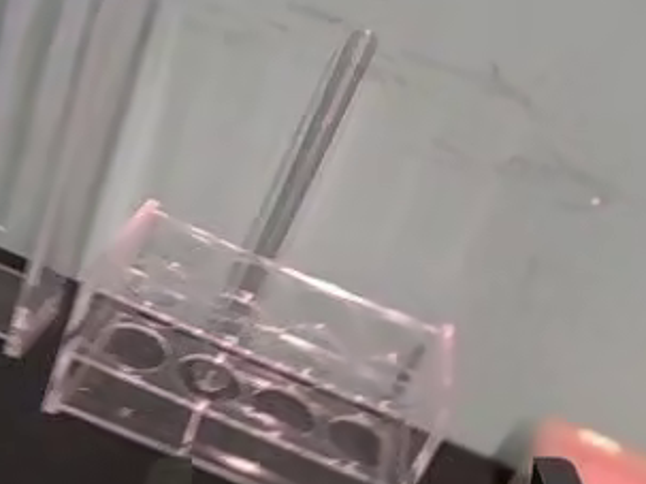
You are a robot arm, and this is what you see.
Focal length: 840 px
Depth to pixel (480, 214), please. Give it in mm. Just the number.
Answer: 387
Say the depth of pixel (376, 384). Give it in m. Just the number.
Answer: 0.423
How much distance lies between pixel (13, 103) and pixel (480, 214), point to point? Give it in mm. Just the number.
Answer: 227
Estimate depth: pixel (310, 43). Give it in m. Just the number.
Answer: 0.367
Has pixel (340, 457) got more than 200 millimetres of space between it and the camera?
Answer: Yes
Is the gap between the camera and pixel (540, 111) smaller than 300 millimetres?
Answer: No
